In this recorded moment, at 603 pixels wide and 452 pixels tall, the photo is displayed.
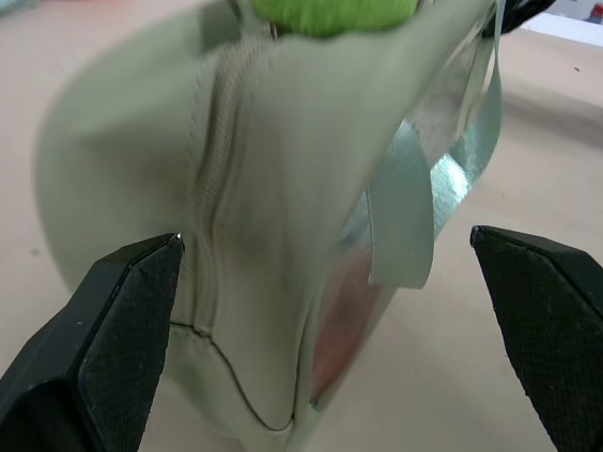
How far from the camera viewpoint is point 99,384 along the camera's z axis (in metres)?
0.061

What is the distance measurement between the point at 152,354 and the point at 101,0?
55.6 centimetres

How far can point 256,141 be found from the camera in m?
0.092

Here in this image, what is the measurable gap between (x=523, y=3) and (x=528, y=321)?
0.220 metres

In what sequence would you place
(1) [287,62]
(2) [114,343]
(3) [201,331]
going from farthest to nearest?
(3) [201,331] → (1) [287,62] → (2) [114,343]

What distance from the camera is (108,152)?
0.330 ft

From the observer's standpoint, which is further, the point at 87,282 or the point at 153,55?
the point at 153,55

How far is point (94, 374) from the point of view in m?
0.060

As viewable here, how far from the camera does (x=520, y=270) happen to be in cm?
8.4

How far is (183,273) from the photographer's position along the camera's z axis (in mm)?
113

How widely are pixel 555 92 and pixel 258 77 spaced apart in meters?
0.445

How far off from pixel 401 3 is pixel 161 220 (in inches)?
3.15

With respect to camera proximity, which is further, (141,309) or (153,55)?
(153,55)

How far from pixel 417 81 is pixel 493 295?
2.01 inches

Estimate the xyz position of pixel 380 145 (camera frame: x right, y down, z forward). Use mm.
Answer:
(15, -16, 83)

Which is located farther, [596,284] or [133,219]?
[133,219]

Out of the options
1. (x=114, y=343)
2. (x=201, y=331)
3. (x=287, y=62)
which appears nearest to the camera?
(x=114, y=343)

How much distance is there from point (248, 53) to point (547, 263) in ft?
0.243

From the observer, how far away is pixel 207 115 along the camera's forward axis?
9.4 cm

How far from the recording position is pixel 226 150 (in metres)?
0.095

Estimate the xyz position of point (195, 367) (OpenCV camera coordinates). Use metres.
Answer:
(-0.033, 0.043, 0.129)

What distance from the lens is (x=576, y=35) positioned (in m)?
0.547

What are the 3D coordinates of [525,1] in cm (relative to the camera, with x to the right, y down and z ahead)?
(12.4, -12.4, 23.1)
